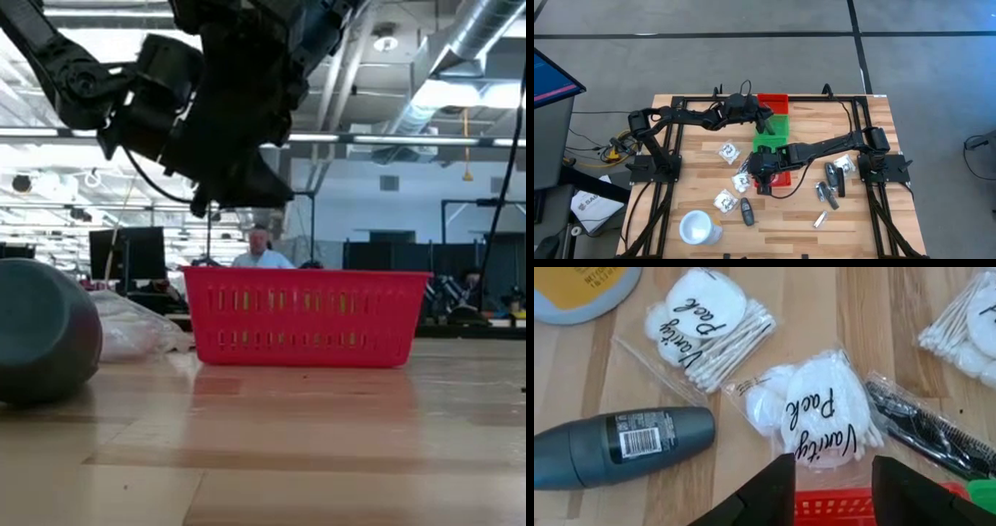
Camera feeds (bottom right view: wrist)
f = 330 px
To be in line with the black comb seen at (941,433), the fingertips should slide 8.9 cm to the right.
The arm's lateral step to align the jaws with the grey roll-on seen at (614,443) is 12.6 cm to the left.
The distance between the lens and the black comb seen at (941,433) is 23.8 cm.
